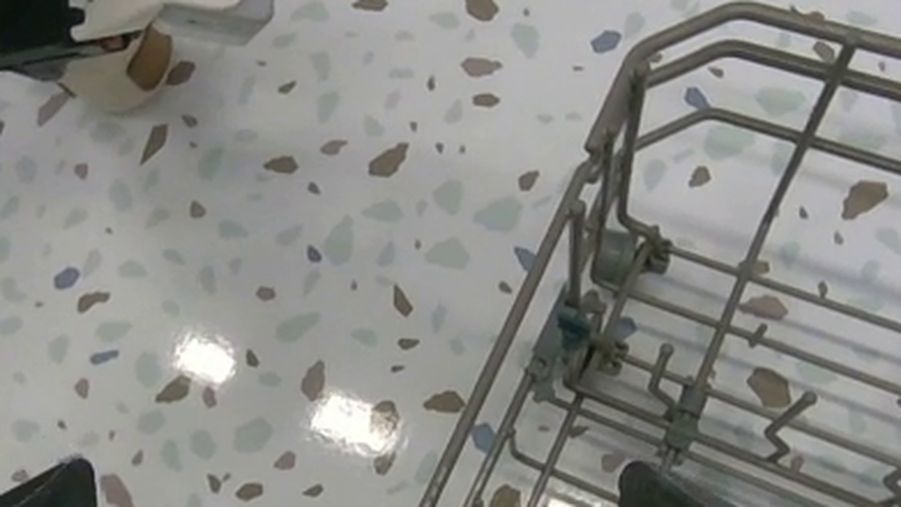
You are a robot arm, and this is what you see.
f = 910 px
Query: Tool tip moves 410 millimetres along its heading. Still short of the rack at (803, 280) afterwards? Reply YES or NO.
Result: NO
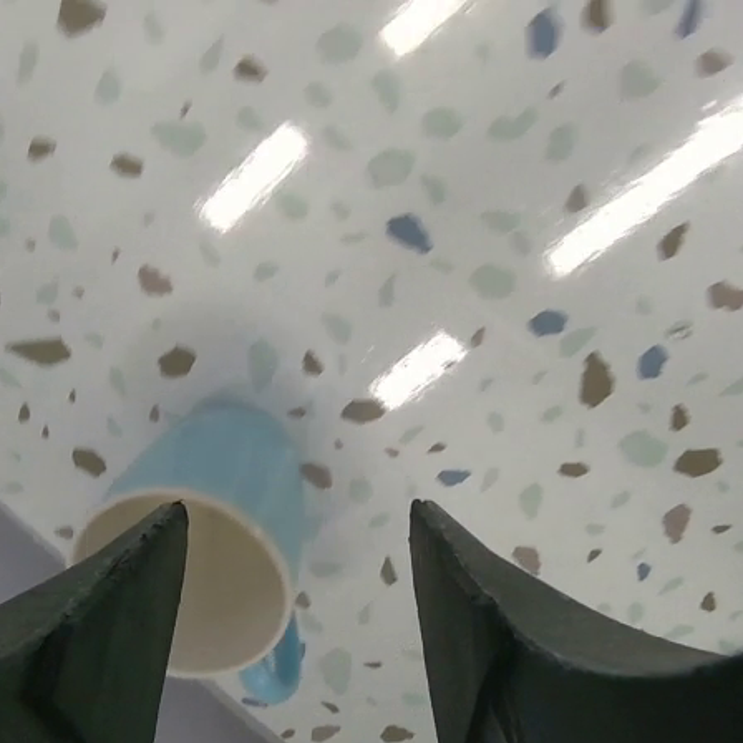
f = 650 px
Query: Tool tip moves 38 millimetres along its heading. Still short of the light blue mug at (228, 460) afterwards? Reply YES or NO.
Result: YES
